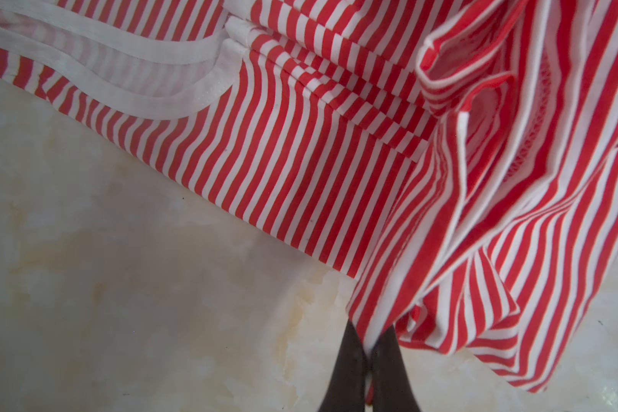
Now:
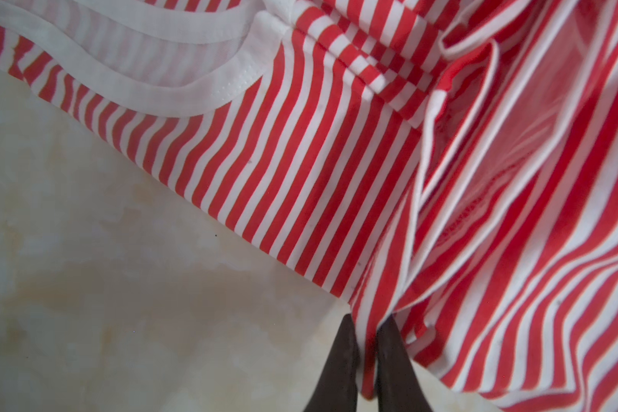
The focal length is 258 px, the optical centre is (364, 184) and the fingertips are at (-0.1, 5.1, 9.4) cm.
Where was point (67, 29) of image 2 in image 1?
[80, 58]
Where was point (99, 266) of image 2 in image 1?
[91, 232]
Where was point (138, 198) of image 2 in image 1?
[120, 173]
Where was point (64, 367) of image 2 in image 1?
[62, 321]
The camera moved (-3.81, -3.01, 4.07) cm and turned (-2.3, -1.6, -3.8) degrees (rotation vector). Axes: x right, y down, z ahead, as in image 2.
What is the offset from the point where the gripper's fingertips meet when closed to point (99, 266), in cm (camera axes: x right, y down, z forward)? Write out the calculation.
Match in image 1: (91, 232)
Lens distortion: small
With the camera's turn undone = (91, 232) rotated by (2.3, 1.6, 3.8) degrees = (105, 203)
Disparity in y = 203 - 266 = -63 px
Pixels from centre = 203 - 184 = 19 px
Depth = (focal length * move down - pixels from centre * move ahead) / disparity = (258 * (-3.01) - 19 * 4.07) / (-63) = (-776.58 - 77.33) / (-63) = -853.91 / (-63) = 13.6 cm
Right of the camera ≈ -14.0 cm
Down from the camera ≈ 4.0 cm
Offset = (right, down, depth) - fingertips = (-14.0, 4.0, 13.6) - (-0.1, 5.1, 9.4) = (-13.9, -1.1, 4.2) cm
Would the fingertips close on that exact spot? no
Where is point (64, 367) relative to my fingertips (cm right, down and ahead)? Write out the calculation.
Match in image 1: (62, 321)
Lens distortion: small
With the camera's turn undone = (62, 321) rotated by (2.3, 1.6, 3.8) degrees = (76, 285)
Disparity in y = 285 - 367 = -82 px
Pixels from centre = 285 - 184 = 101 px
Depth = (focal length * move down - pixels from centre * move ahead) / disparity = (258 * (-3.01) - 101 * 4.07) / (-82) = (-776.58 - 411.07) / (-82) = -1187.65 / (-82) = 14.5 cm
Right of the camera ≈ -16.9 cm
Down from the camera ≈ 9.6 cm
Offset = (right, down, depth) - fingertips = (-16.9, 9.6, 14.5) - (-0.1, 5.1, 9.4) = (-16.8, 4.5, 5.1) cm
Would the fingertips close on that exact spot? no
